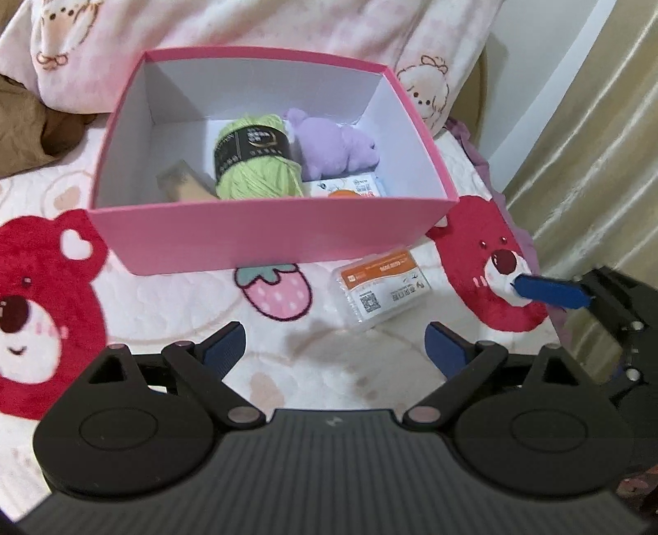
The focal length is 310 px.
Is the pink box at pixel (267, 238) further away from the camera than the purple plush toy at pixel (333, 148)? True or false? false
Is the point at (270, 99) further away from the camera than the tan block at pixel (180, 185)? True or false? true
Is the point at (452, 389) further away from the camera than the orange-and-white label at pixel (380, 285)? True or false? false
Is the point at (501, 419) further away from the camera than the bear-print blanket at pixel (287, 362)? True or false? false
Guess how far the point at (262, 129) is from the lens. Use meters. approx. 0.257 m
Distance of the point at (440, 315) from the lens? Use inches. approx. 11.9 in
